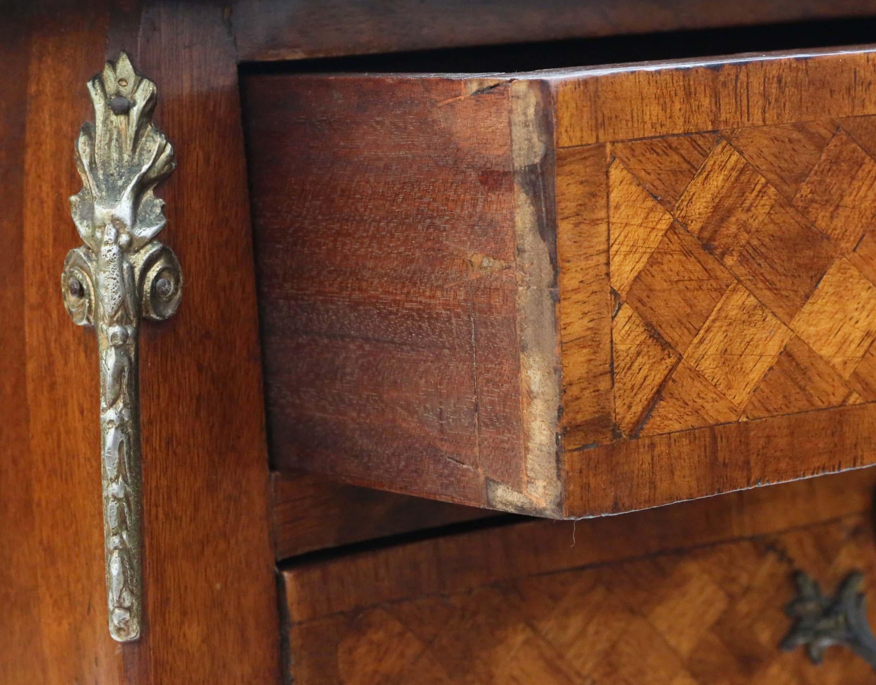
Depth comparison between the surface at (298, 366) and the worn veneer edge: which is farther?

the surface at (298, 366)

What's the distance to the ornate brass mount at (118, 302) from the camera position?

approximately 49.2 cm

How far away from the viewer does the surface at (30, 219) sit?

approximately 53.4 cm

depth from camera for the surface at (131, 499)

approximately 49.7 cm

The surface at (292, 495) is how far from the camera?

approximately 55.9 cm

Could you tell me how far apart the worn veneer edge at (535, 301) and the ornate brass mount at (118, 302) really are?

approximately 12.1 cm

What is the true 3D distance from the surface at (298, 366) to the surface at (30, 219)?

approximately 9.2 cm

